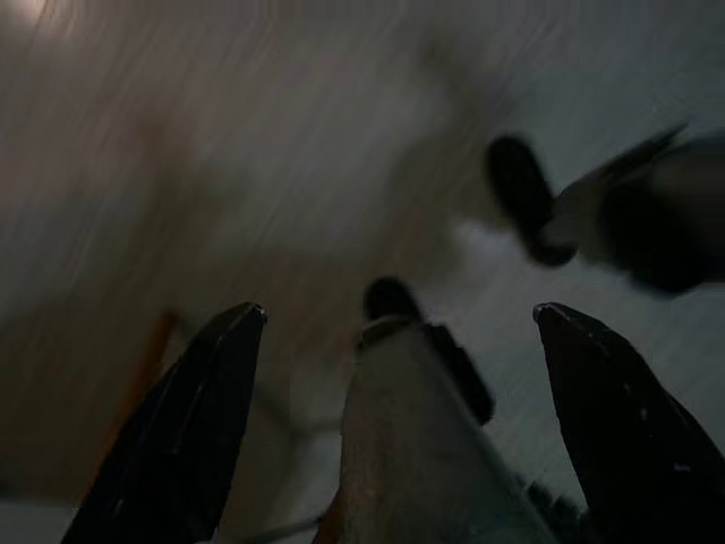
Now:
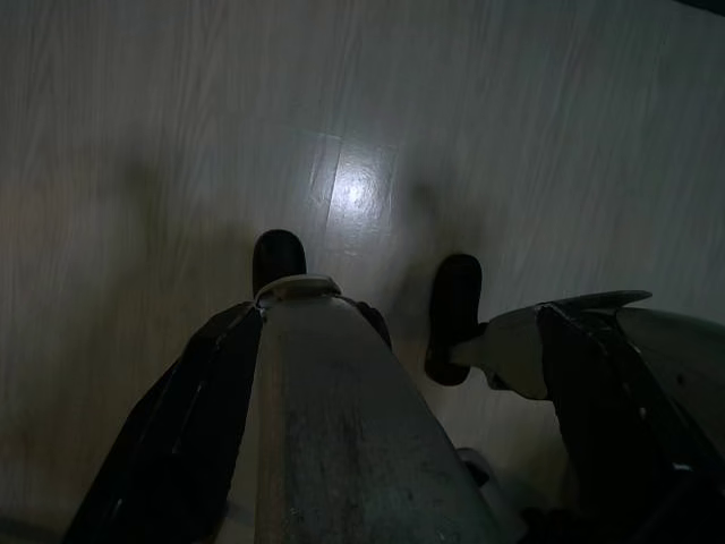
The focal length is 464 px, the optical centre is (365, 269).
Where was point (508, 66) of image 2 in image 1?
out of view
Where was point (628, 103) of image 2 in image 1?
out of view
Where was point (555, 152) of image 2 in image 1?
out of view
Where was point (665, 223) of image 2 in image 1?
out of view
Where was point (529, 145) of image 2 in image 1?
out of view
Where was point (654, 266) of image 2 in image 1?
out of view
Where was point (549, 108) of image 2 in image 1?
out of view
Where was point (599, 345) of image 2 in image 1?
on the gripper
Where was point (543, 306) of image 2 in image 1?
on the gripper
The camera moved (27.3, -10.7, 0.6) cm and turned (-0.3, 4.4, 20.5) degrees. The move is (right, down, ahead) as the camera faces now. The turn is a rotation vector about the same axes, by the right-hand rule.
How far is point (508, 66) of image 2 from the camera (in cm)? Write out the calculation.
Match in image 1: out of view, so can't triangulate
Depth ~ 59.6 cm
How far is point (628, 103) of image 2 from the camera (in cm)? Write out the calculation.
Match in image 1: out of view, so can't triangulate
Depth ~ 62.7 cm
